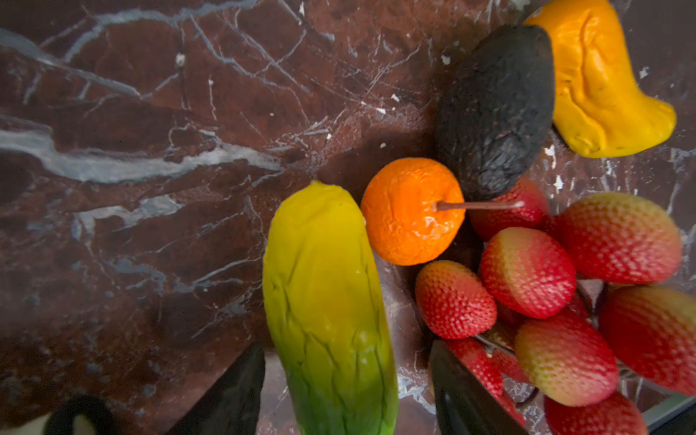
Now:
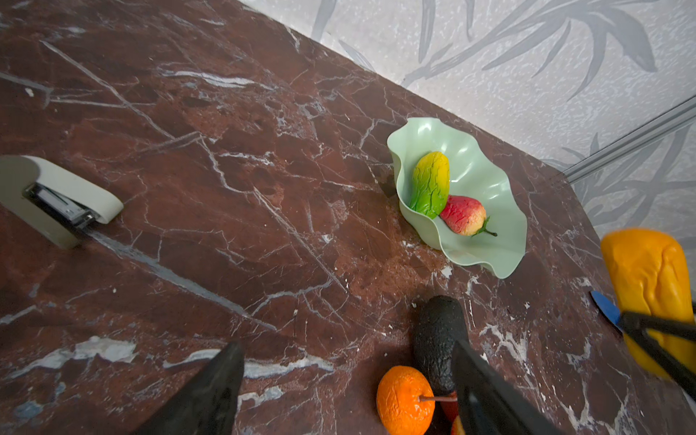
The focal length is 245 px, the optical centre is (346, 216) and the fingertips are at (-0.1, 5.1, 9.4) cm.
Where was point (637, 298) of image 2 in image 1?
out of view
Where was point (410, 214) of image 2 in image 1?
out of view
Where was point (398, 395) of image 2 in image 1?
[393, 203]
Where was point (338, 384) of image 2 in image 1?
[291, 191]
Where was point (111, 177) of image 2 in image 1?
out of view
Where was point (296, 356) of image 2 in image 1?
[198, 146]
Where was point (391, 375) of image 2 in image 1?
[386, 171]
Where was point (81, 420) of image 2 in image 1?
out of view
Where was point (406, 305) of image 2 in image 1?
[430, 60]
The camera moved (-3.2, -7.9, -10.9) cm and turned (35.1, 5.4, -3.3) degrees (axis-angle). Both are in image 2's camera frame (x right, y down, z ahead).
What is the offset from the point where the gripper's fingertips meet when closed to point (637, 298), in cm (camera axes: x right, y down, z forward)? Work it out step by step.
In image 1: out of view, so can't triangulate
Depth ≈ 20.0 cm
Right of the camera ≈ 23.8 cm
Down from the camera ≈ 6.3 cm
From the fingertips = (right, down, depth) - fingertips = (23.8, 6.3, 20.0) - (-0.1, 5.1, 9.4) = (23.9, 1.2, 10.6) cm
Between the fingers? no
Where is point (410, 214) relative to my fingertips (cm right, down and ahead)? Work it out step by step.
In image 1: out of view, so can't triangulate
Depth ≈ 28.4 cm
Right of the camera = (x - centre x) * depth / focal length = (410 - 346) * 28.4 / 245 = 7.4 cm
Down from the camera = (y - centre y) * depth / focal length = (214 - 216) * 28.4 / 245 = -0.2 cm
From the fingertips = (right, down, depth) - fingertips = (7.4, -0.2, 28.4) - (-0.1, 5.1, 9.4) = (7.5, -5.3, 19.0) cm
Between the fingers? no
